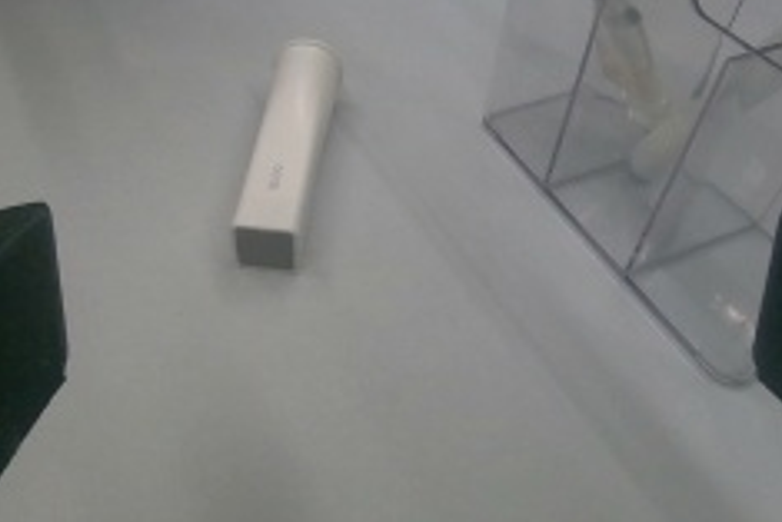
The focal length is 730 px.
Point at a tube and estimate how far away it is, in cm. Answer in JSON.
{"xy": [284, 154], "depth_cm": 22.5}
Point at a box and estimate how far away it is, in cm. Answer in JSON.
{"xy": [703, 114], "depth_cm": 17.2}
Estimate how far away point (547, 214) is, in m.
0.241
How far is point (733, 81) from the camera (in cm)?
16.4
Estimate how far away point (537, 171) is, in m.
0.246
